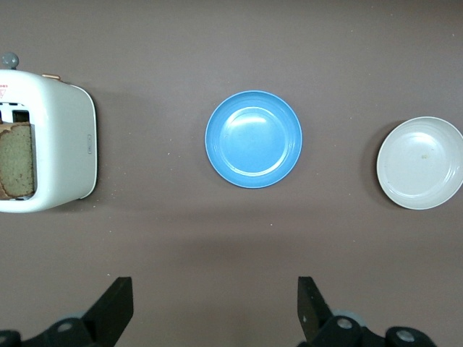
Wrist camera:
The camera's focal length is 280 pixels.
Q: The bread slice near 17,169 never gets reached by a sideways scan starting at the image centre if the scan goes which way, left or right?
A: right
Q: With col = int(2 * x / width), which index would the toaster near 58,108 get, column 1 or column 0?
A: column 0
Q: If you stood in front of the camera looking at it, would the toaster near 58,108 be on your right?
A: yes
